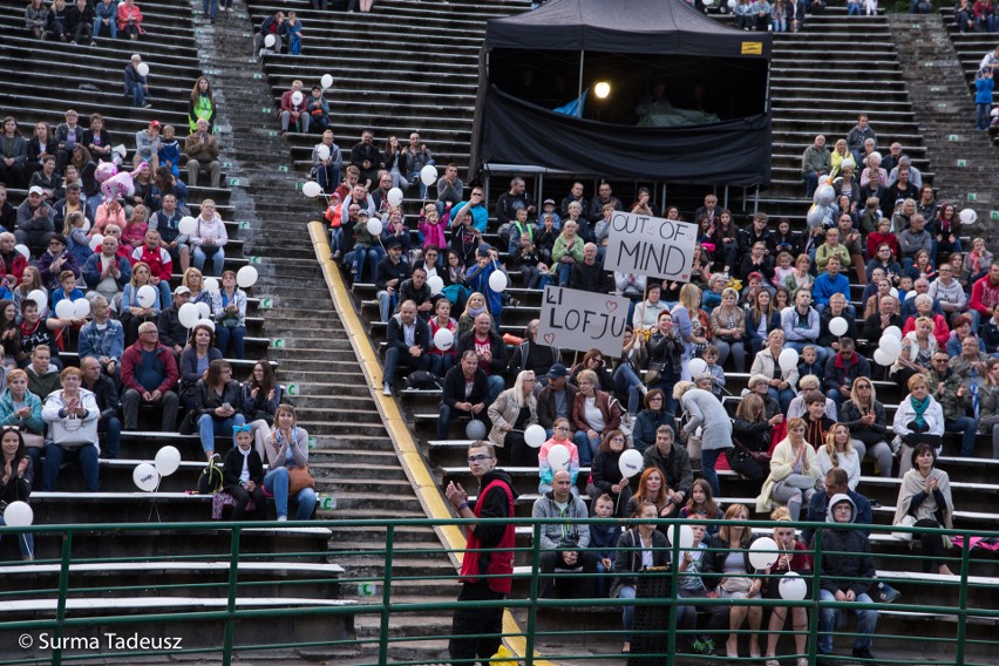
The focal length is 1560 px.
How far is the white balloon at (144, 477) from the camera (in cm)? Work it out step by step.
Edges: (146, 462), (146, 492)
True size ~ 28.8 cm
Apparent size = 492 - 462 = 30 px
Depth = focal length * true size / apparent size = 1560 * 28.8 / 30 = 1497.6 cm
